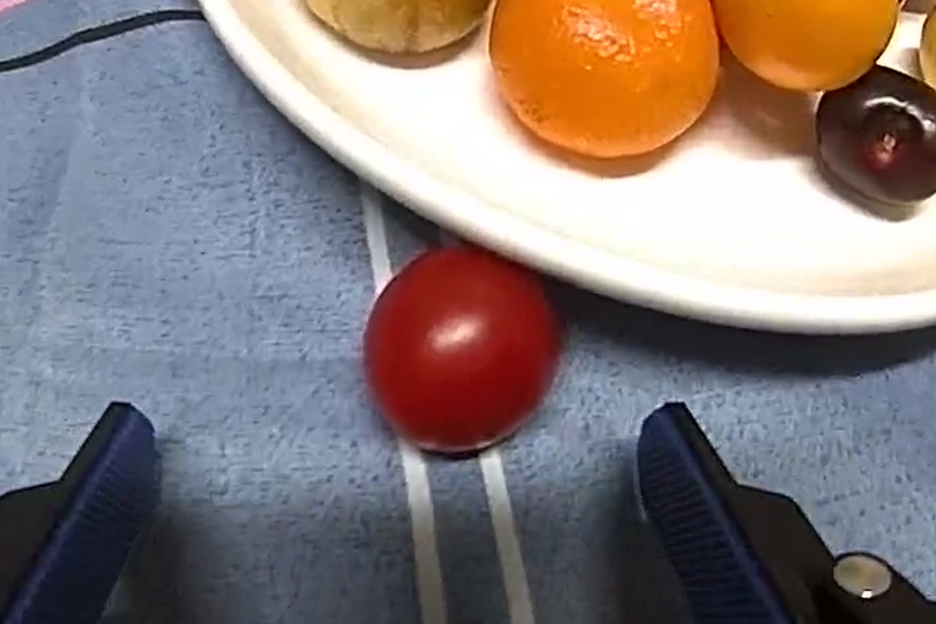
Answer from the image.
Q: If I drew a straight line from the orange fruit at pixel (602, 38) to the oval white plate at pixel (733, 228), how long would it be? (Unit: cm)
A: ~4.7 cm
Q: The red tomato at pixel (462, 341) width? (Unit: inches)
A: ~1.1 in
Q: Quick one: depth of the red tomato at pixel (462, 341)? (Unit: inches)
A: ~4.5 in
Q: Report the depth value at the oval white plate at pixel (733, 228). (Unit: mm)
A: ~149 mm
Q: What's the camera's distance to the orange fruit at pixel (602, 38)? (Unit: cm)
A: ~13.7 cm
